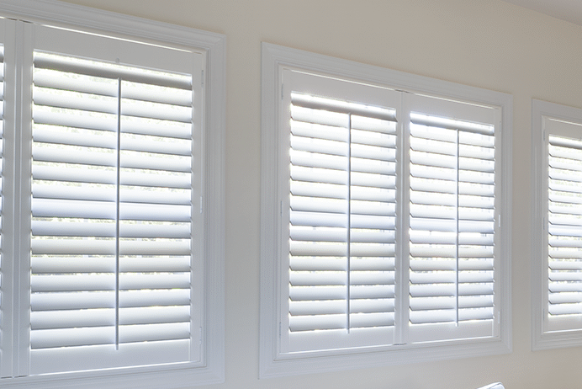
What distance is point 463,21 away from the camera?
421cm

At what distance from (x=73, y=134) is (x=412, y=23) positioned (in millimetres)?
1908

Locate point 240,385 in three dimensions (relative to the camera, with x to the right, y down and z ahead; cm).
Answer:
(-22, 88, 335)

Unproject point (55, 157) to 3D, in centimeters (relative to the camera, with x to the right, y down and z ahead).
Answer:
(-91, -13, 307)

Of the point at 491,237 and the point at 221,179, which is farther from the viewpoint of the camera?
the point at 491,237

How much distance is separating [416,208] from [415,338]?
0.71 meters

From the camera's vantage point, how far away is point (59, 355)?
9.88 ft

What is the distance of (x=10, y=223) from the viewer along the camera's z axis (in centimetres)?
298

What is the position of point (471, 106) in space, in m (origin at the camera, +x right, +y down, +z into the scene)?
(1.05, -0.51, 4.16)

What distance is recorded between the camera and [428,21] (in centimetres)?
407

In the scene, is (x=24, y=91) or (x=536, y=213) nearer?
(x=24, y=91)

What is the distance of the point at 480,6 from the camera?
14.0 feet

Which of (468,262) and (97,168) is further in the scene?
(468,262)

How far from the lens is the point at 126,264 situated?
10.4ft

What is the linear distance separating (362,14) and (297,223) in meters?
1.17

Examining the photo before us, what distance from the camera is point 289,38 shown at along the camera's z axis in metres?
3.64

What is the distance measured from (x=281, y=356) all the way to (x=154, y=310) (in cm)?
64

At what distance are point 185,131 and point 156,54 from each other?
344 millimetres

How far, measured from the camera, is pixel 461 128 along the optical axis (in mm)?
4116

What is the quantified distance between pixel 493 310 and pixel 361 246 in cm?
102

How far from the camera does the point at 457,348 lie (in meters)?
3.97
